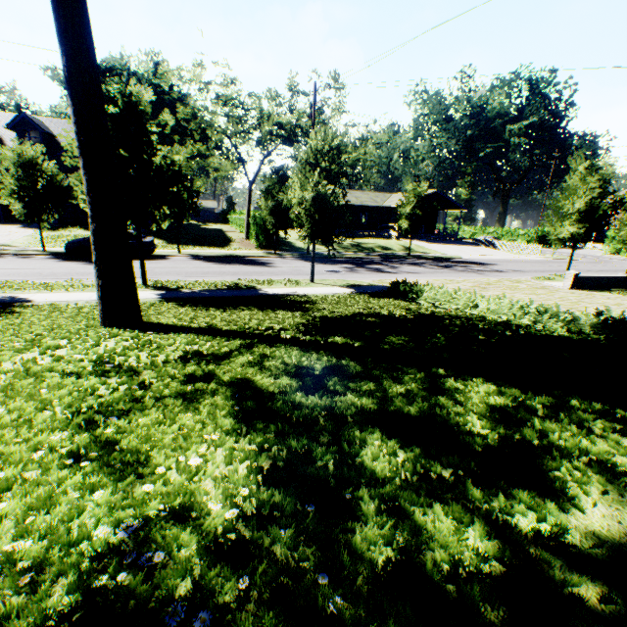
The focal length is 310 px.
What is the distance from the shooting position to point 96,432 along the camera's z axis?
8.93ft

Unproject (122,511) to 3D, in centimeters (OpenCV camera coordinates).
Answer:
(-115, 120, 189)

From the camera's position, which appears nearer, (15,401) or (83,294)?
(15,401)

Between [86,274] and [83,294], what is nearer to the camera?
[83,294]

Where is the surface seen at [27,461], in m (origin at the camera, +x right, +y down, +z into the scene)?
(-2.12, 1.10, 2.33)

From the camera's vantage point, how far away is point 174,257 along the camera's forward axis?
2150 centimetres

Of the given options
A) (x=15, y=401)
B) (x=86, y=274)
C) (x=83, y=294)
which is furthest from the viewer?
(x=86, y=274)

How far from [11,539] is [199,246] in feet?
92.3

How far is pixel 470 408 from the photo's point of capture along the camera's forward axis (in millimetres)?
3250

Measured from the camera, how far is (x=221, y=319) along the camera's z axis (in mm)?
8031

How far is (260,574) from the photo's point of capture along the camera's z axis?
161cm

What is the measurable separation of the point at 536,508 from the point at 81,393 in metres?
4.33

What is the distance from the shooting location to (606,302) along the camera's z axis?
1238cm

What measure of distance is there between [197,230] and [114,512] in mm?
38175

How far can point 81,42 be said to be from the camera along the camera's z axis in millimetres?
5430

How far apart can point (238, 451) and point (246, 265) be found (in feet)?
57.4

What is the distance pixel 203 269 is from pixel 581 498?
17.4 m

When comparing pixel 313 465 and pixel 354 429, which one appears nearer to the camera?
pixel 313 465

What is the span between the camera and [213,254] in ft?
75.7

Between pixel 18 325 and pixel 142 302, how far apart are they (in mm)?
3633

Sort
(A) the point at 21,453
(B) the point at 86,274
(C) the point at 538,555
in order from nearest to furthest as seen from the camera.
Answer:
1. (C) the point at 538,555
2. (A) the point at 21,453
3. (B) the point at 86,274

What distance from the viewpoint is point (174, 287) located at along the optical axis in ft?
41.0

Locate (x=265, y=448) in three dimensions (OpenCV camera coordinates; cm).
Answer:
(-40, 111, 257)
